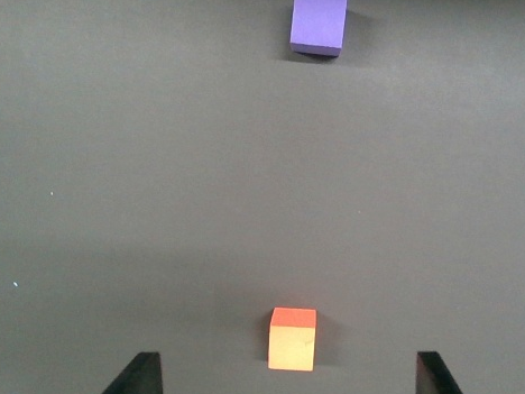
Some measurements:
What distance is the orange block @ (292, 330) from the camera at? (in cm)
57.4 cm
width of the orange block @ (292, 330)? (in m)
0.061 m
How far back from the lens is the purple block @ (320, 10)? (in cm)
50.5 cm
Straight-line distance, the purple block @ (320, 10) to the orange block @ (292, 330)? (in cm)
39.9 cm
